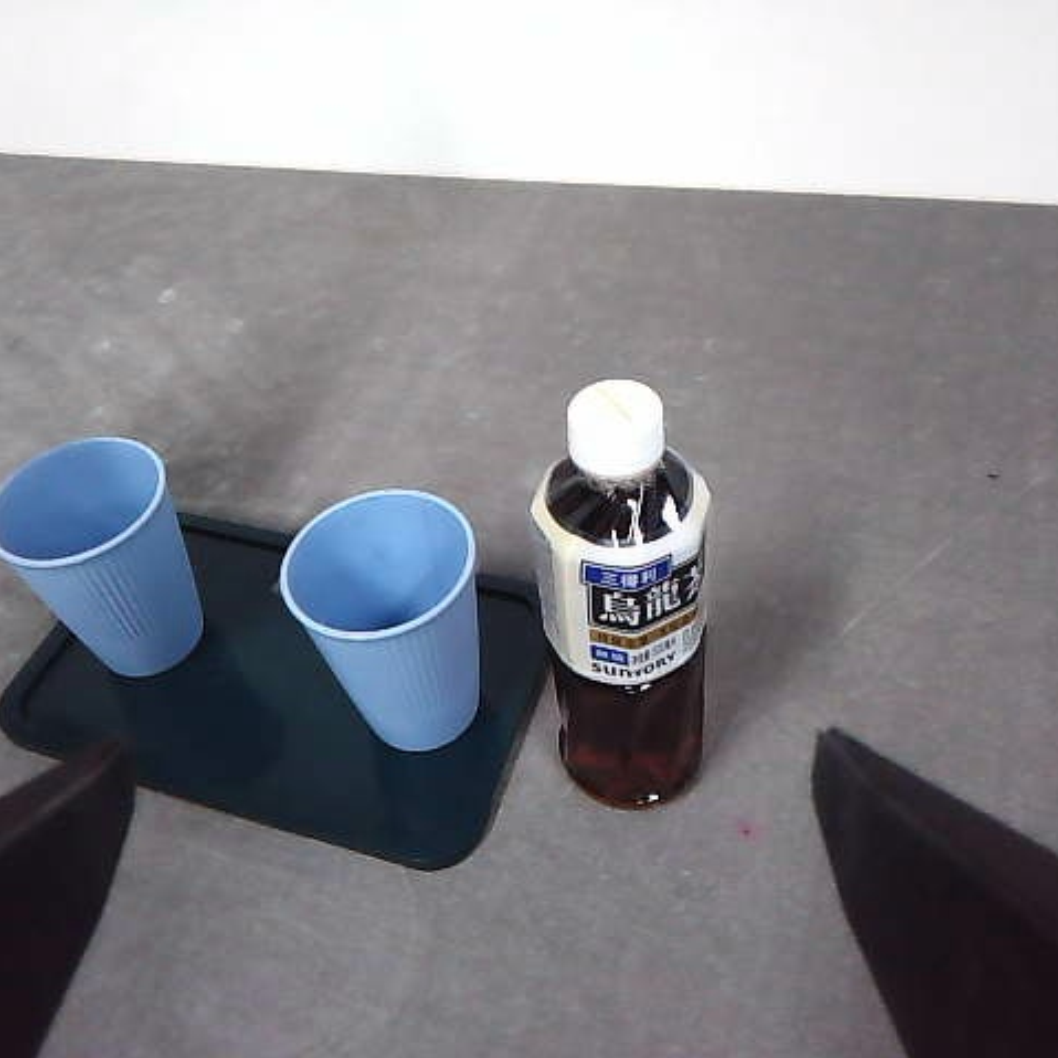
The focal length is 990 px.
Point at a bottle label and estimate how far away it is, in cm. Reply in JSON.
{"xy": [623, 608], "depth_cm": 34.0}
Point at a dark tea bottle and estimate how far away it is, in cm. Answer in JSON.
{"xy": [619, 509], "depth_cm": 32.3}
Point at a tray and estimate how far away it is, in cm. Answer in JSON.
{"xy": [246, 729], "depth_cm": 49.4}
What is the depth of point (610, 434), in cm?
31.3
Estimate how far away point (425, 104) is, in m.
0.811
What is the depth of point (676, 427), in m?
0.605
